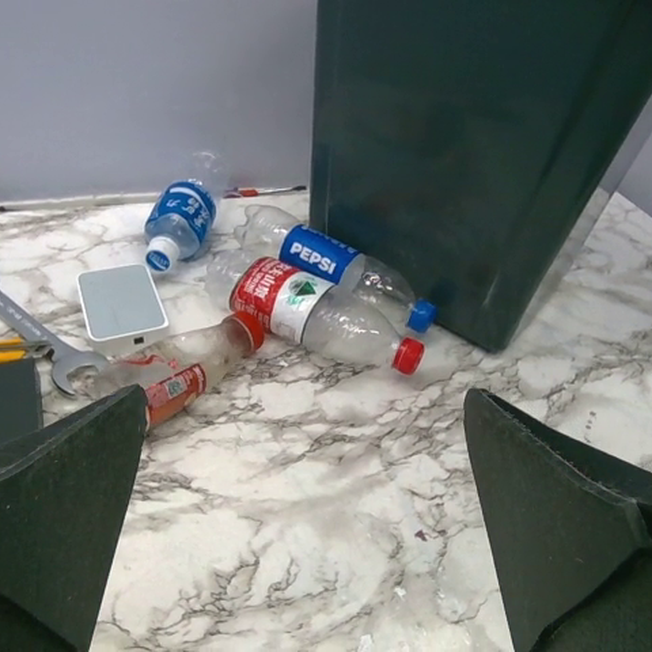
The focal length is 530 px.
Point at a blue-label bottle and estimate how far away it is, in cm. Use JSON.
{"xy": [179, 224], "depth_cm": 55.5}
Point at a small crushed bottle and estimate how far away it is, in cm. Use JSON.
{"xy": [178, 381], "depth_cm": 40.7}
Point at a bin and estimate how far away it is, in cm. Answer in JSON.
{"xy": [474, 136], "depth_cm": 42.0}
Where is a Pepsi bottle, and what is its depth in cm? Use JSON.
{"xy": [325, 258], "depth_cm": 54.0}
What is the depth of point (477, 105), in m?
0.405
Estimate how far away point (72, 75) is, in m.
0.584
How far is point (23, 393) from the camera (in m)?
0.410
